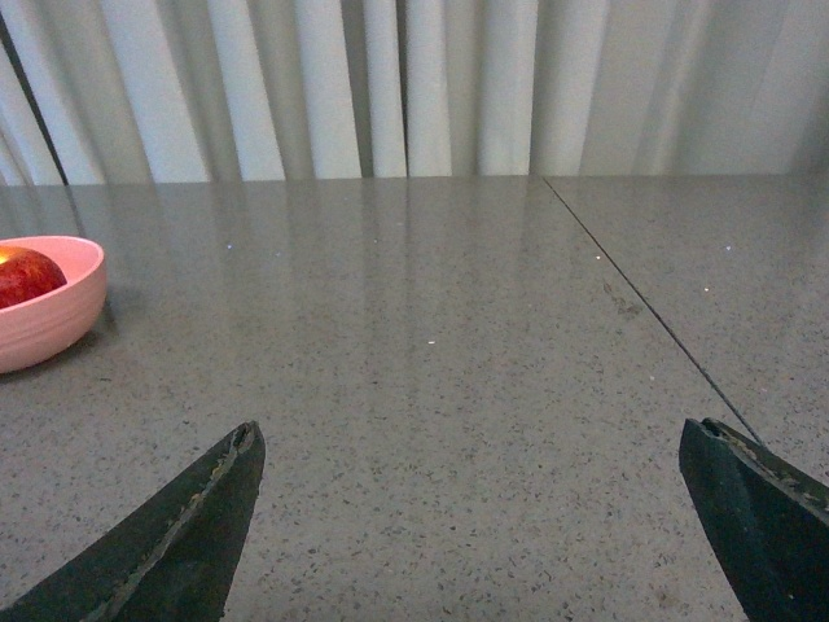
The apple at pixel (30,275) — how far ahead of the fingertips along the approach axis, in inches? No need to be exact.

~9 inches

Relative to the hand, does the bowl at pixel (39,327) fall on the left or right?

left

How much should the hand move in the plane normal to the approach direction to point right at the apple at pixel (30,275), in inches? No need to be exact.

10 inches left, 3 inches down

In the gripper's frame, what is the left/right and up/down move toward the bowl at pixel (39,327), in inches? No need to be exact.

9 inches left, 4 inches down

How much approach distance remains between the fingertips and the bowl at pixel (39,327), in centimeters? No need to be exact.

~19 centimeters

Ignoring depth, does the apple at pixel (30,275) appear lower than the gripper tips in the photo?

no

